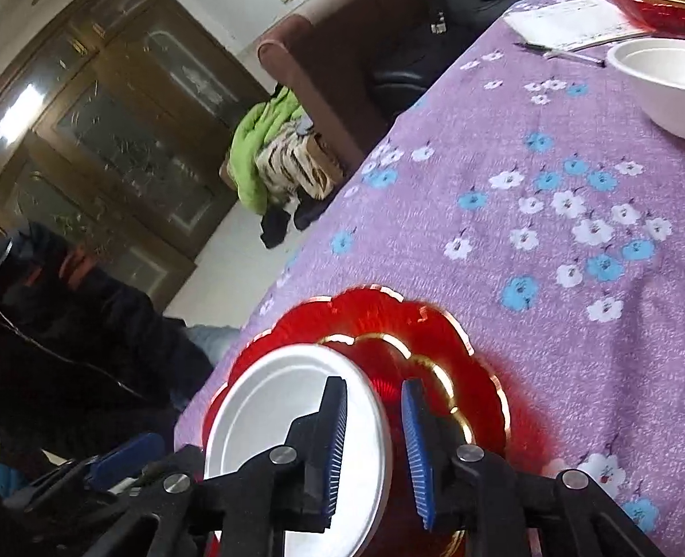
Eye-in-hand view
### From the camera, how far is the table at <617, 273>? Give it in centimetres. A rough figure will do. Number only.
15

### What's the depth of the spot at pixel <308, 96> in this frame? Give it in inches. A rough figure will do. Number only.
48

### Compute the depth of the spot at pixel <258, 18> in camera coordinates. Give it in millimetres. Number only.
2238

